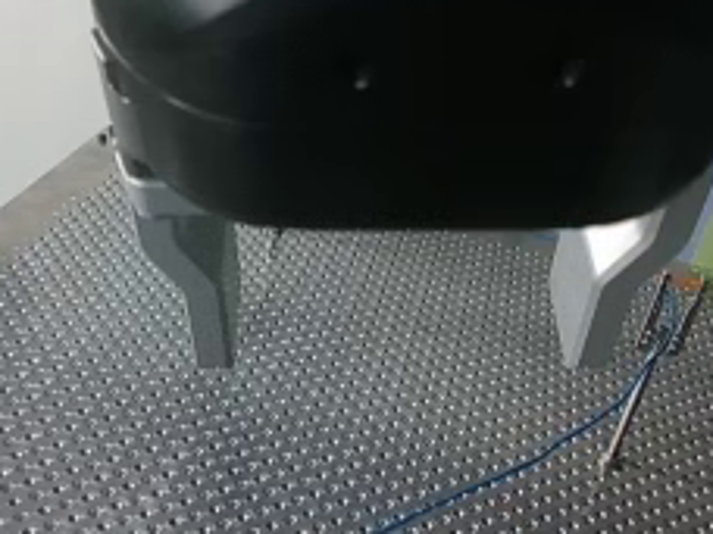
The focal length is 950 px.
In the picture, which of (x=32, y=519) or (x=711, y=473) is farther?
(x=711, y=473)

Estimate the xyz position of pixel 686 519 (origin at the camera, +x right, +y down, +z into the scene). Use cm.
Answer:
(24.1, 18.6, 69.7)

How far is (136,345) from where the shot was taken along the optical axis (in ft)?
2.501

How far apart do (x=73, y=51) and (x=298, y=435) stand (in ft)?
3.684

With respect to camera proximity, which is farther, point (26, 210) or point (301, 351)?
point (26, 210)

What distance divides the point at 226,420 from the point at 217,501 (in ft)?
0.285

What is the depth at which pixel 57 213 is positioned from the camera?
93.0 cm

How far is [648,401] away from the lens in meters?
0.825

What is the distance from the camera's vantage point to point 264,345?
795 mm

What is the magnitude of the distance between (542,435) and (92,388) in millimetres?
353

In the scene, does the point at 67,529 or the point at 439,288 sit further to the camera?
the point at 439,288

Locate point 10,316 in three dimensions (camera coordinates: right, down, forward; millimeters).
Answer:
(-282, 41, 766)

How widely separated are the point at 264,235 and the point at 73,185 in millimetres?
210

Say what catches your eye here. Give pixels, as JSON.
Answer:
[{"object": "clip-topped post", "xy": [661, 320]}, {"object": "cable", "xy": [464, 494]}]

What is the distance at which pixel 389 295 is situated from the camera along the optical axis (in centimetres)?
90.6

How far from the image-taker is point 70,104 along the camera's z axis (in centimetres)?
166.2

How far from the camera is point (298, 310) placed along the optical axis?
85.5 cm

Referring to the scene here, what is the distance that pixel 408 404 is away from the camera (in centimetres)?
76.1
